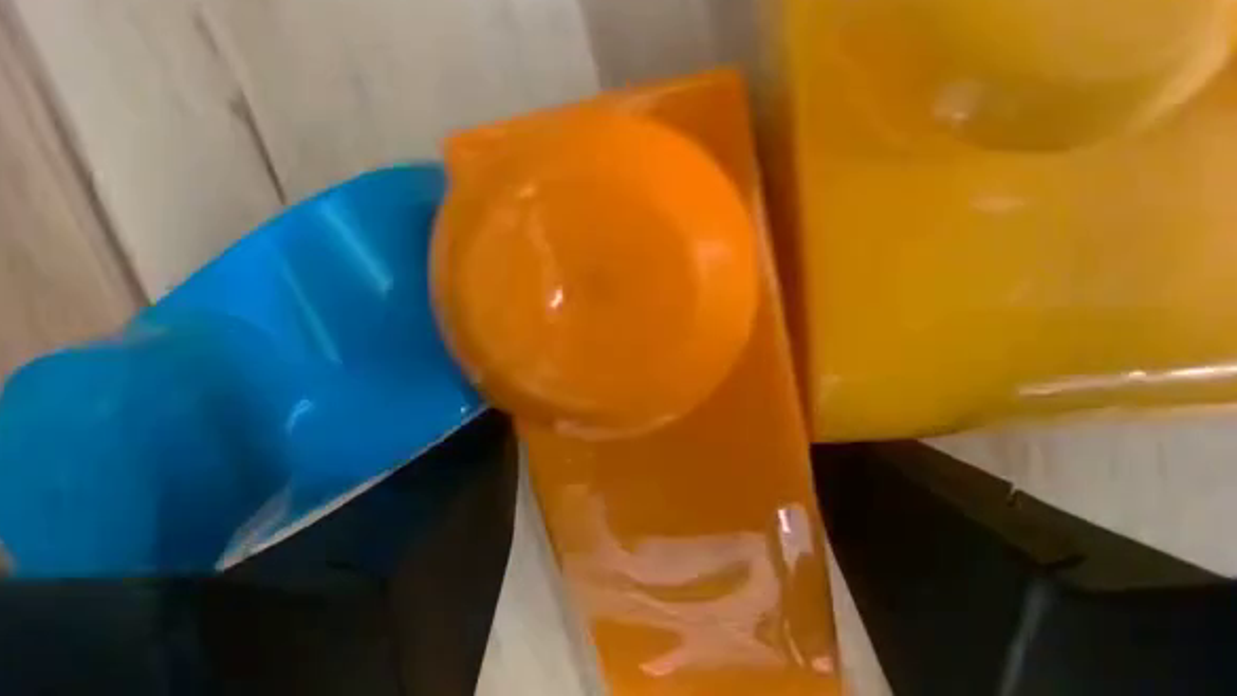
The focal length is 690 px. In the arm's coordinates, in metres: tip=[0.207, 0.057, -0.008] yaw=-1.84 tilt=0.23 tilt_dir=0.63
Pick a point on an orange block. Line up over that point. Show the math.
Orange block: pixel (607, 290)
Spot straight below the gripper: (674, 432)
Error right in the picture ≈ -0.005 m
Error up in the picture ≈ 0.029 m
Picture right, in the arm's axes = (cos(yaw), sin(yaw)) = (cos(-1.84), sin(-1.84)) = (-0.266, -0.964)
Picture up, in the arm's axes = (-sin(yaw), cos(yaw)) = (0.964, -0.266)
Move = error right * picture right + error up * picture up = -0.005 * (-0.266, -0.964) + 0.029 * (0.964, -0.266) = (0.029, -0.003) m
Target = tip + move = (0.207, 0.057) + (0.029, -0.003) = (0.236, 0.054) m
Distance to move = sqrt(0.029^2 + (-0.003)^2) = 0.029 m
Already lined up (within 0.02 m)? 0.029 >= 0.02, so no
